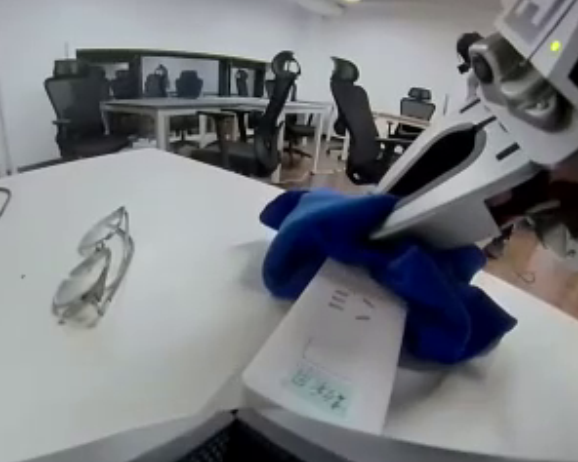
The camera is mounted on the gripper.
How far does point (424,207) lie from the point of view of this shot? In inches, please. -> About 6.0 in.
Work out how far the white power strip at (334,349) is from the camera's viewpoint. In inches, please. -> It's 4.7 in away.
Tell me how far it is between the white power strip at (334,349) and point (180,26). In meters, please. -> My estimate is 4.574 m.
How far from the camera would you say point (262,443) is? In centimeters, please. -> 7.9 cm, roughly.
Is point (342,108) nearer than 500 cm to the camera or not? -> Yes
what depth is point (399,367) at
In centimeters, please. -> Its depth is about 15.7 cm.
